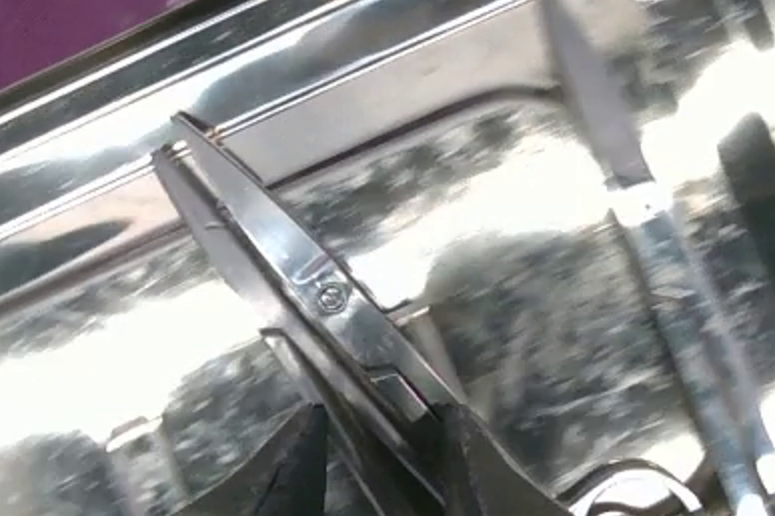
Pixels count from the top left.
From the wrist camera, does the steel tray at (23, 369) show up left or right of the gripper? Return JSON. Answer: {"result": "left"}
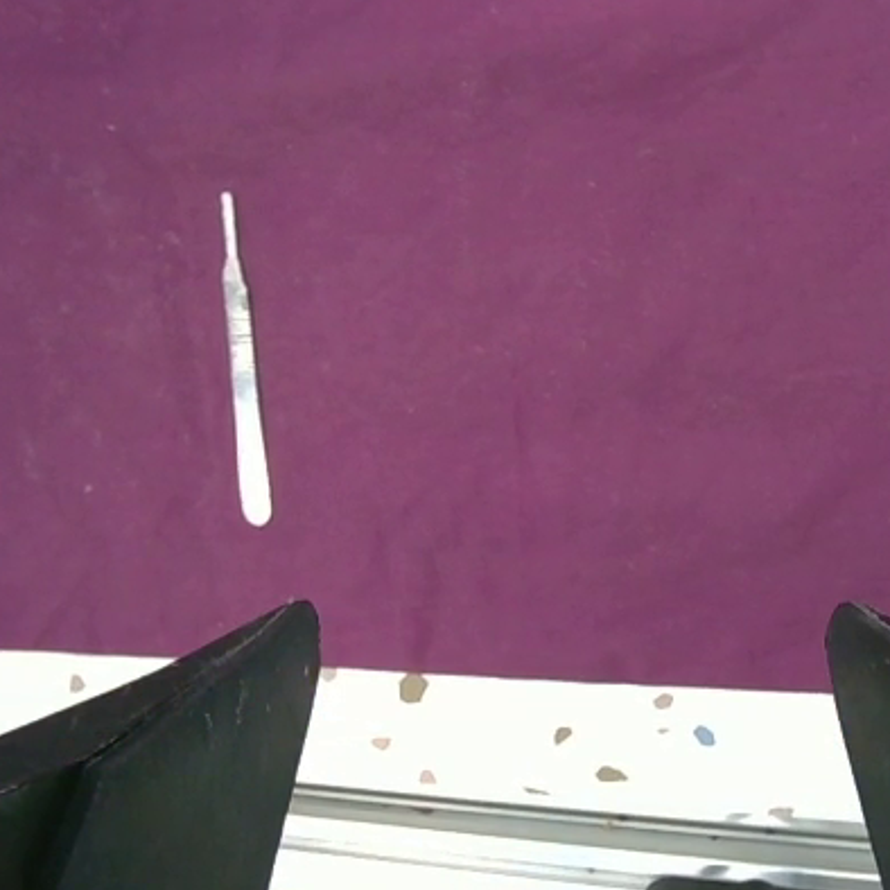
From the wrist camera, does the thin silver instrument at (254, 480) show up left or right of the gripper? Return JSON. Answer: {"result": "left"}
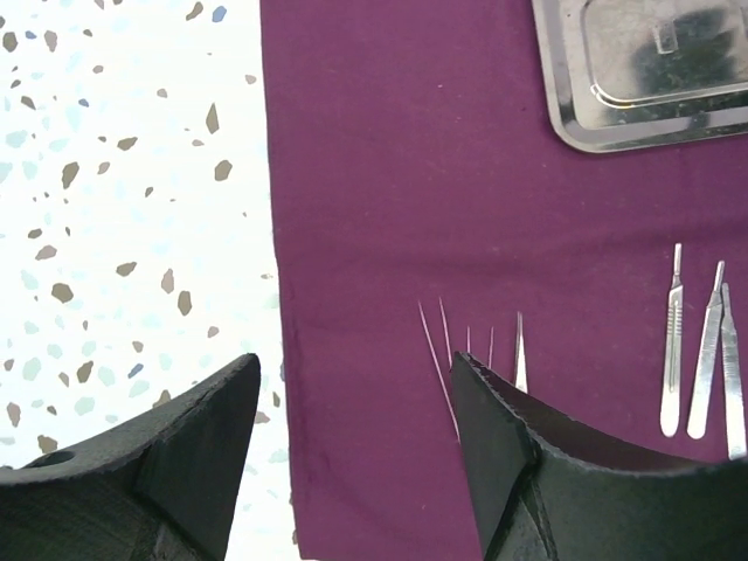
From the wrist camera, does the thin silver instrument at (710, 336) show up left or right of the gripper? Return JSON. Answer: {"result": "right"}
